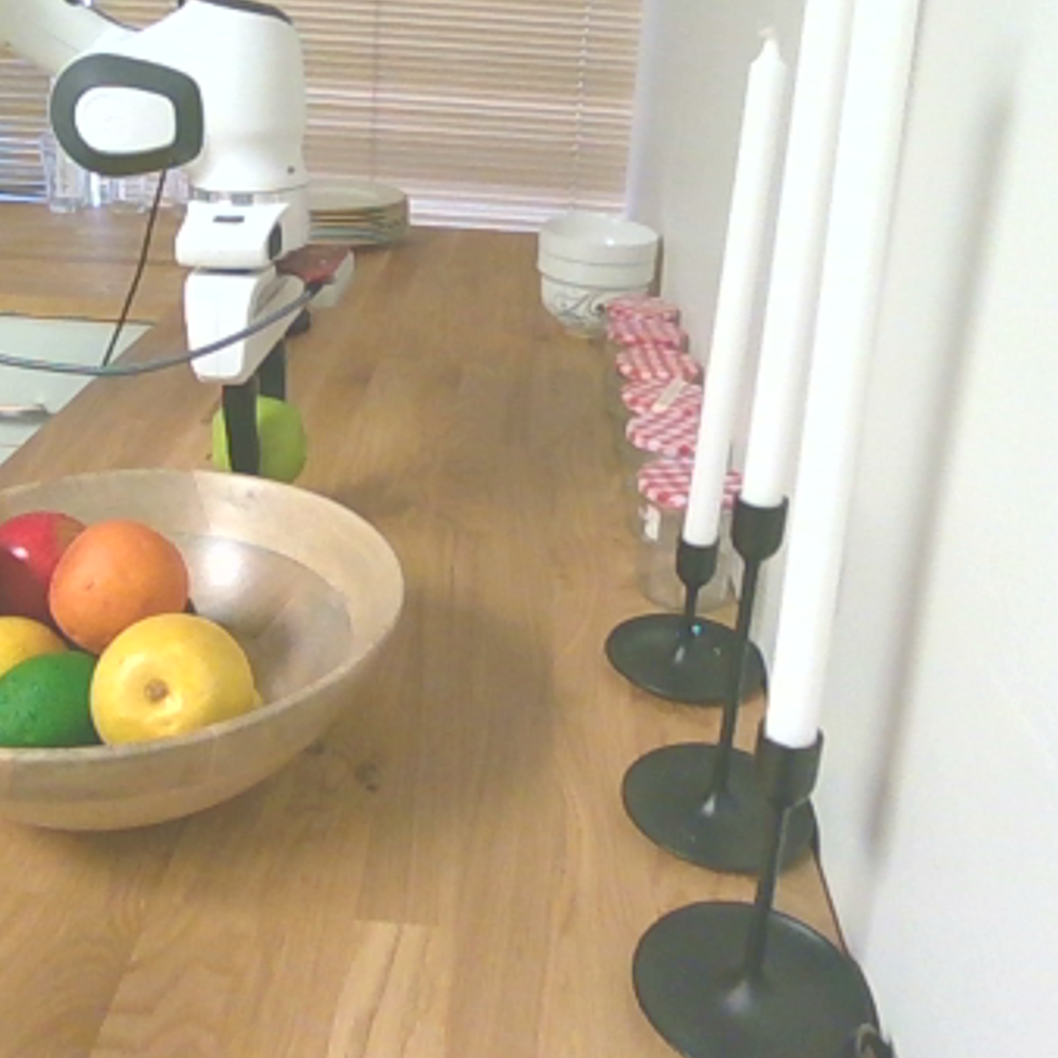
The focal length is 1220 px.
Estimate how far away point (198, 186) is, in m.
0.869
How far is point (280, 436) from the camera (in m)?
0.994
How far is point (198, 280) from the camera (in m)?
0.833
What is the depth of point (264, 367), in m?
0.977
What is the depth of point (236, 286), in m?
0.828
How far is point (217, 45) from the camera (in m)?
0.829
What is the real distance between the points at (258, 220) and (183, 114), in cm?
8.7
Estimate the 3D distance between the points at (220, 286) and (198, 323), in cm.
3.0
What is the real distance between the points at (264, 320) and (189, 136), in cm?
14.3
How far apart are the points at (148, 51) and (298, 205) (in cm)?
14.7
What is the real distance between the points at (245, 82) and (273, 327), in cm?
18.6
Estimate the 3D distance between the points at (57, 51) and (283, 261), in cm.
24.6
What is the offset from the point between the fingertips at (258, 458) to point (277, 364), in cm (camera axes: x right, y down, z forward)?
1.4, -7.5, 0.9
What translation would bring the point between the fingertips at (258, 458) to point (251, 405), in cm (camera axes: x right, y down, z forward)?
0.5, -4.4, -6.8
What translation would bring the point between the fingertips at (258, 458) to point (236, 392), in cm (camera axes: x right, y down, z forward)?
-0.5, -5.3, -7.3
